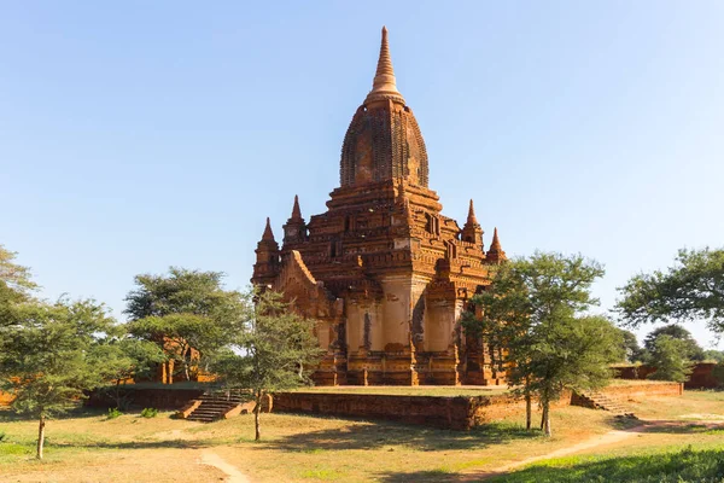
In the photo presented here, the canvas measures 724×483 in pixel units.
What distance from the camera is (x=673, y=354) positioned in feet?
155

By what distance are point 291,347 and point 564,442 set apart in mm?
10489

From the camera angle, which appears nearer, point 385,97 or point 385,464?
point 385,464

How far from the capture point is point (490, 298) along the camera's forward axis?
2620 cm

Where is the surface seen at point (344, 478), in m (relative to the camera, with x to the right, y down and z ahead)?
(-0.45, 6.04, 17.17)

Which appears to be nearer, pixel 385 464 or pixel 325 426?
pixel 385 464

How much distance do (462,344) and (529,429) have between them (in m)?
8.85

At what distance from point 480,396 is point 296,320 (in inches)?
333

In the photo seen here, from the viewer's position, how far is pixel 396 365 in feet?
108

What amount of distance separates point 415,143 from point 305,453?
23591 millimetres

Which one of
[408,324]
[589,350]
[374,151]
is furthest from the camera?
[374,151]

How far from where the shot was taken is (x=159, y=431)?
27.6 m

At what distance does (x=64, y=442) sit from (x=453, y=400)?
47.4 feet

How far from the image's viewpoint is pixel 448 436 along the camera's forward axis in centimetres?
2389

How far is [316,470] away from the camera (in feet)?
59.7

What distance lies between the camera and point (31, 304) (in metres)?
24.7

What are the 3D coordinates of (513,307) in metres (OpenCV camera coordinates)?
(5.69, 2.47, 25.34)

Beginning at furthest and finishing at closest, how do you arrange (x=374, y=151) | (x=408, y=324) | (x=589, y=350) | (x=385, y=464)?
(x=374, y=151) > (x=408, y=324) > (x=589, y=350) > (x=385, y=464)

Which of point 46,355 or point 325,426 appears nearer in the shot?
point 46,355

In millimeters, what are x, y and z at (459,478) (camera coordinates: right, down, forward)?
(2469, 6028, 17141)

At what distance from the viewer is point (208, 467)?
1864cm

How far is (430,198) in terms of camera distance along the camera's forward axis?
39750 millimetres

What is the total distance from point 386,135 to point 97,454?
2433cm
